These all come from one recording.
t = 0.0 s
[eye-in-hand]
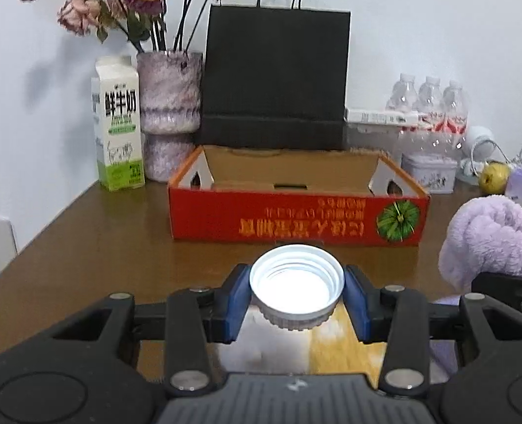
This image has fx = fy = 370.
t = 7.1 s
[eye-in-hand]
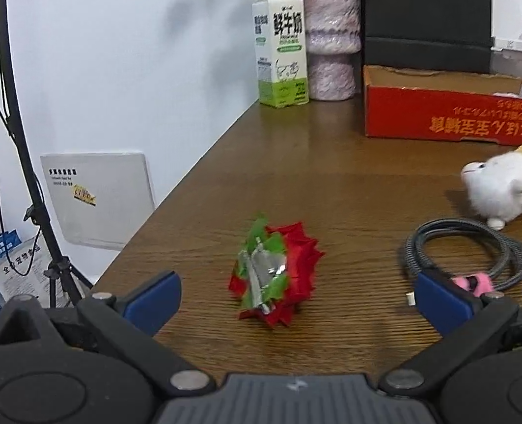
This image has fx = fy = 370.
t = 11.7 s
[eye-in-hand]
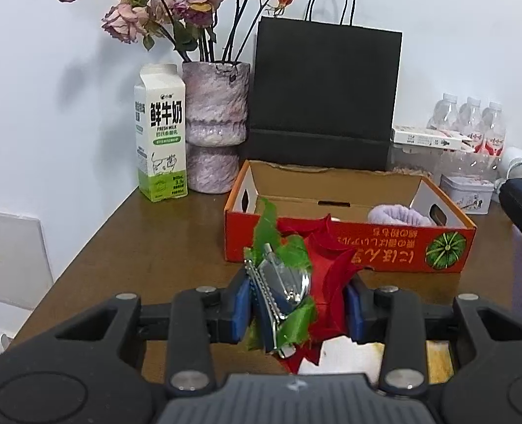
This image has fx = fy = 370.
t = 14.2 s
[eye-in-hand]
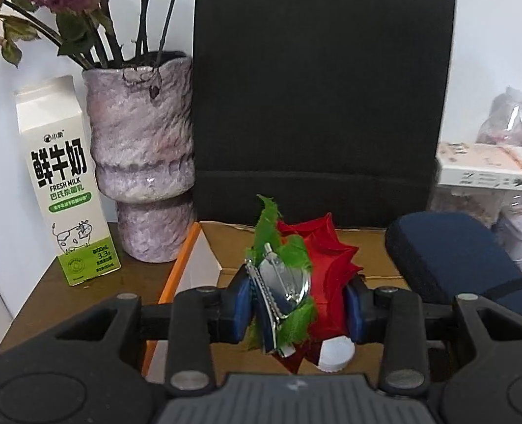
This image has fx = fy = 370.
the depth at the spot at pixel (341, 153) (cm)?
36.0
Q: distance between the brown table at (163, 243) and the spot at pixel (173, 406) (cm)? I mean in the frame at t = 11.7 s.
46.1
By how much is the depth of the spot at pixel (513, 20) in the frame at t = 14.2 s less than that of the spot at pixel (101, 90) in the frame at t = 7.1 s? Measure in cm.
53.7
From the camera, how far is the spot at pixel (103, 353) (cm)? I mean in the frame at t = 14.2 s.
6.8
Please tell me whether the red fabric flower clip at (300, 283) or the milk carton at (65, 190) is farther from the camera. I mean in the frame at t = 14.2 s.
milk carton
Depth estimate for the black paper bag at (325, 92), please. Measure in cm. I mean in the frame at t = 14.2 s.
33.1
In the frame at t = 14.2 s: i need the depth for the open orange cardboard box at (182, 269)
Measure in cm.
33.8
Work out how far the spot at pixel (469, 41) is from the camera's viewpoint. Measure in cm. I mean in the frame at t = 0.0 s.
66.6
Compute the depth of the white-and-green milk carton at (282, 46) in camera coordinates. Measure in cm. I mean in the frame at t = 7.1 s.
60.0
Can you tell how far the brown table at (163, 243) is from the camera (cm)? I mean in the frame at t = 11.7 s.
50.0
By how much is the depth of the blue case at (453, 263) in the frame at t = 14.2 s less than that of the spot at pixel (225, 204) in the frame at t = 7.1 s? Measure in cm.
18.1
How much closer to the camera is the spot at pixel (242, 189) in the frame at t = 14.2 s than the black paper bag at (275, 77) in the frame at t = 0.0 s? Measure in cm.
22.0
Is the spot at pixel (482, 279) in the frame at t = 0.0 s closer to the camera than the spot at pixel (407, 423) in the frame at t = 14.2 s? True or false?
False.
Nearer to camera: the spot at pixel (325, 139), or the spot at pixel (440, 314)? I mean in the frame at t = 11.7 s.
spot at pixel (440, 314)
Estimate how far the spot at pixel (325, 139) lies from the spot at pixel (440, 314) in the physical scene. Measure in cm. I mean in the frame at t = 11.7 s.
56.1
